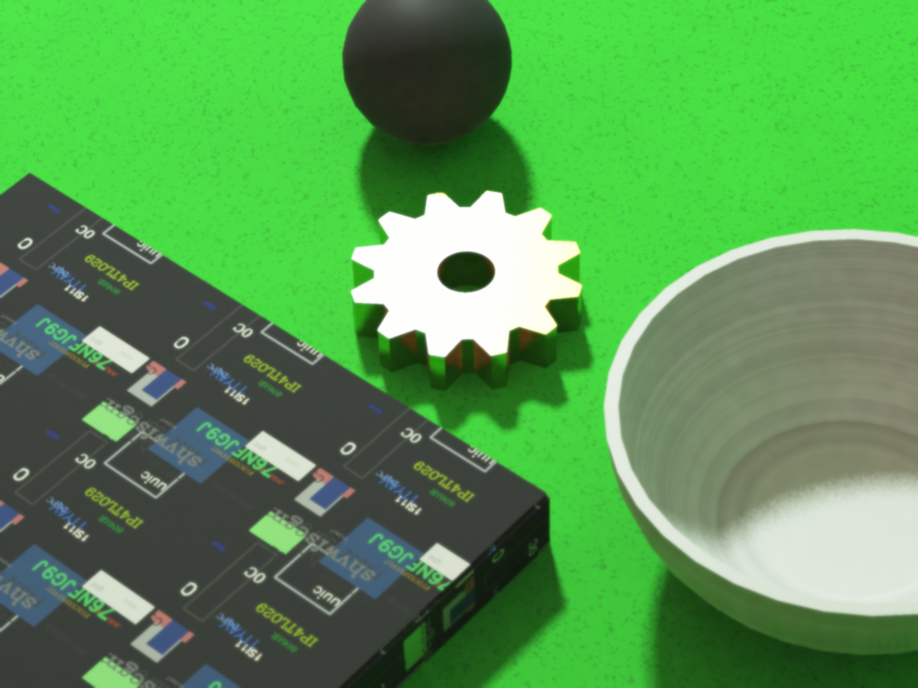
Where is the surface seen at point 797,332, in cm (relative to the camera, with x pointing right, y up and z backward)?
(7.8, 0.3, -71.7)

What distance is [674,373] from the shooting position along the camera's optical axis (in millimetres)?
703

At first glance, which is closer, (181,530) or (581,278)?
(181,530)

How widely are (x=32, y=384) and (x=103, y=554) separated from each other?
5.5 cm

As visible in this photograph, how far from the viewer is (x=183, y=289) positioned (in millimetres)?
734

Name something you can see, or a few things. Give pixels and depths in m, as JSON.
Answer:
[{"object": "ball", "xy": [427, 66], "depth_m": 0.760}]

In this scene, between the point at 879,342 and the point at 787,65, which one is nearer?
the point at 879,342

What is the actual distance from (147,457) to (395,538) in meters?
0.06

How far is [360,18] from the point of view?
771mm

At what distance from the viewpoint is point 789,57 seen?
2.658 ft

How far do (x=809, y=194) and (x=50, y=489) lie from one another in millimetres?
209

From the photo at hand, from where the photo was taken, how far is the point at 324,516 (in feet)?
2.25

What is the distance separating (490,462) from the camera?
0.69 meters

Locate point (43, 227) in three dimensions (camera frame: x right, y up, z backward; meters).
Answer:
(-0.100, 0.028, -0.750)

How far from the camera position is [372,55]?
76.4 cm

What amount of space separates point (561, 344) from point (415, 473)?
0.07 metres

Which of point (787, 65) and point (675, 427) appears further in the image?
point (787, 65)

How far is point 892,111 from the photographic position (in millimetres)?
795
